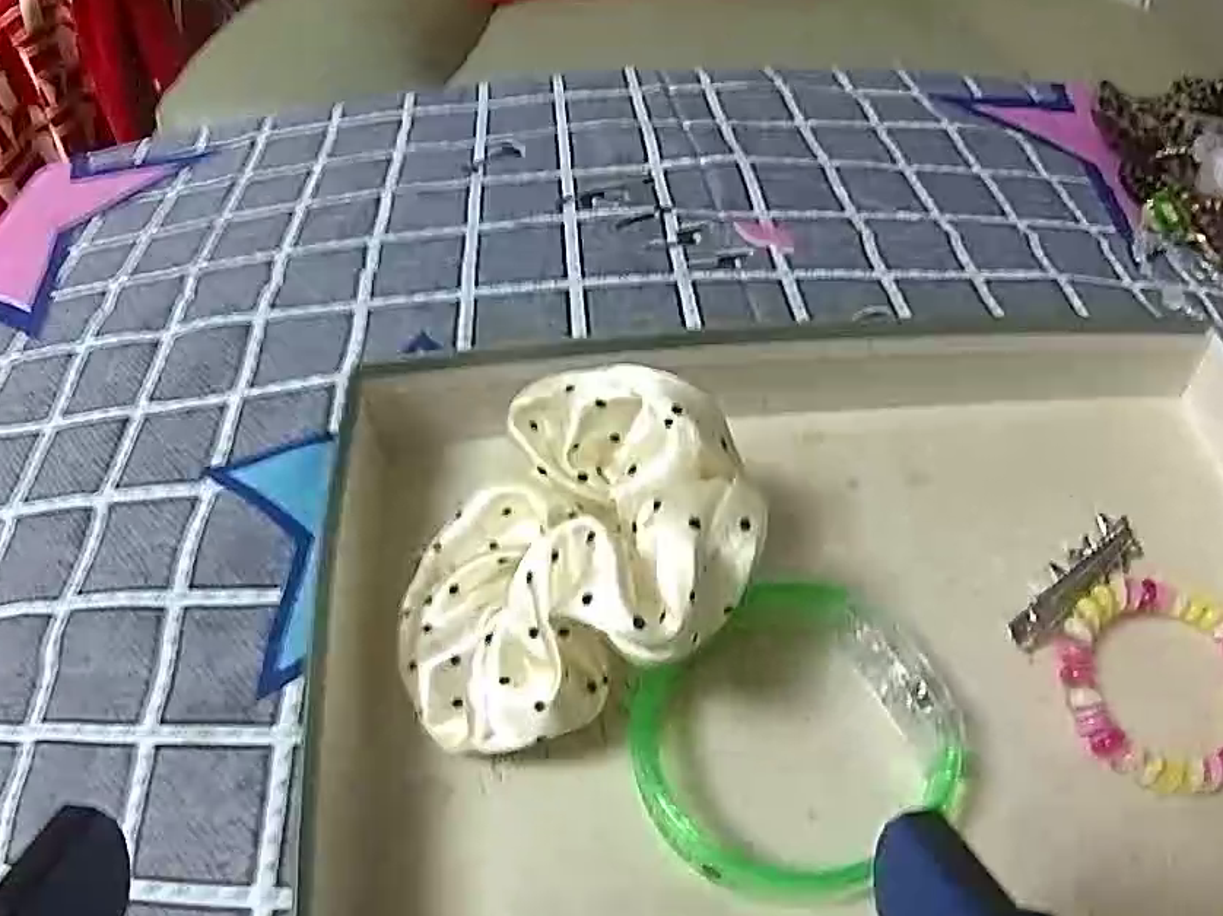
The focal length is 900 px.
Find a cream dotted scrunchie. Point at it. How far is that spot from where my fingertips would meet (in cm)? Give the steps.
Where the fingertips would meet: at (498, 789), depth ≈ 13.1 cm
Cream dotted scrunchie: at (566, 573), depth ≈ 18.0 cm
Forward = object depth − fingertip depth = 18.0 − 13.1 = 4.9 cm
Right of the fingertips ≈ 1.4 cm
Down from the fingertips ≈ -3.1 cm
Distance = √(forward² + right² + down²) = √(4.9² + 1.4² + (-3.1)²) = 6.0 cm
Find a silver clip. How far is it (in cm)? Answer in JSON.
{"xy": [1111, 547], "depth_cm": 21.1}
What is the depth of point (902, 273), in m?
0.306
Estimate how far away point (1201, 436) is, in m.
0.241
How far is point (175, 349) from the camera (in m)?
0.324
